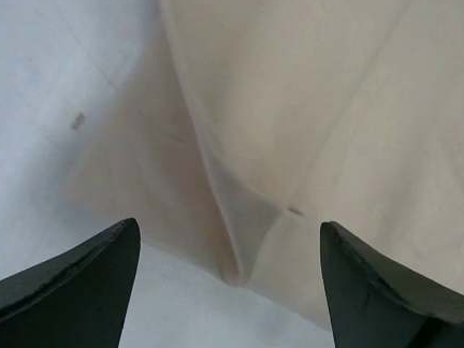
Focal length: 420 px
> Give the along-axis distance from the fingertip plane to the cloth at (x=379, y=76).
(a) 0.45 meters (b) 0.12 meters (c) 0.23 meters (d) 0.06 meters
b
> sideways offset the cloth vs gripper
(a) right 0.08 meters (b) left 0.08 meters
a
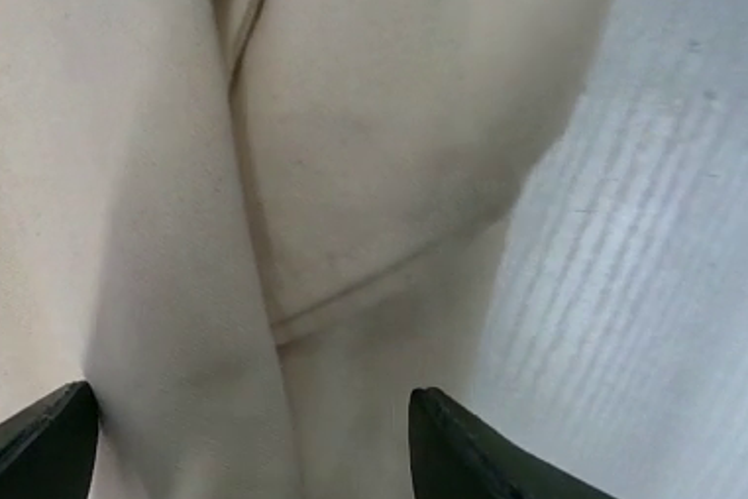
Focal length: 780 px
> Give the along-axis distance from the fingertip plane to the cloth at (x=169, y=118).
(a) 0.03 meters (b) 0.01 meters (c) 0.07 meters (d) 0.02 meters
a
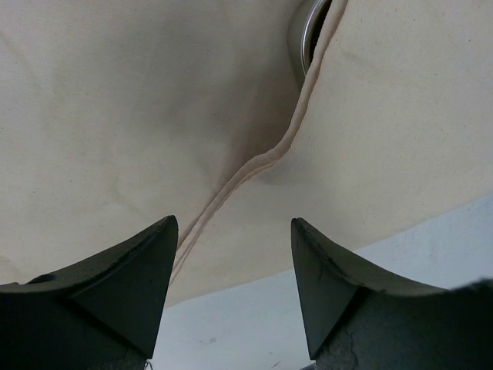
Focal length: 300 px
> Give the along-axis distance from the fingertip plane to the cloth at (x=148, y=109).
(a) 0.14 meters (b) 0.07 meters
b
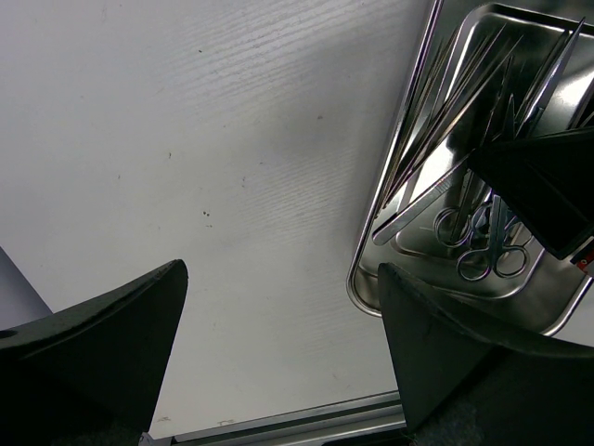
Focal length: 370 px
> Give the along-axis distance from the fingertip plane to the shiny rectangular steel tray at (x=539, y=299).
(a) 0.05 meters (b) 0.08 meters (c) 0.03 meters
a
